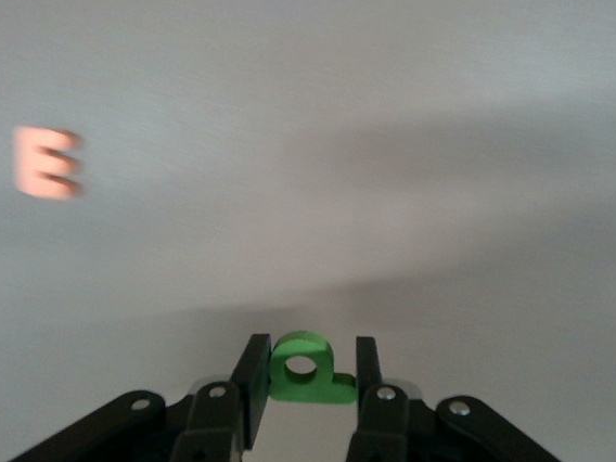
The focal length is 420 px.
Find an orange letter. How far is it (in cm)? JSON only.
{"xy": [42, 169], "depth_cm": 19.9}
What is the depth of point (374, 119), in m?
0.20
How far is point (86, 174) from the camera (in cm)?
20.3
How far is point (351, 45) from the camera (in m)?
0.19
